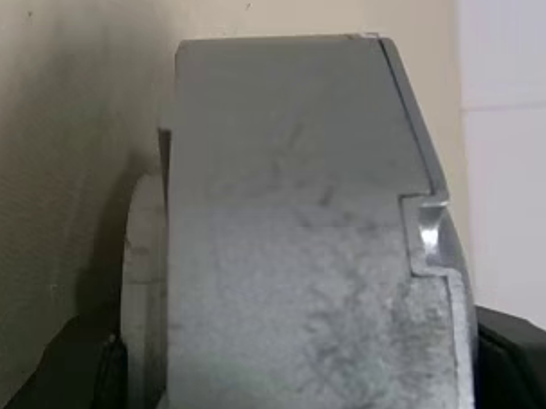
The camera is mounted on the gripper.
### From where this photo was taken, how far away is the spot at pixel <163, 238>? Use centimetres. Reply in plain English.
Around 8.5 cm.

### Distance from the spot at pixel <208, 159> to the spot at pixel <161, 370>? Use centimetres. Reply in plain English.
Best guess: 2.4 cm.

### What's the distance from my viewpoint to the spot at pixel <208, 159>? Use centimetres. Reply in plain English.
Approximately 7.8 cm.

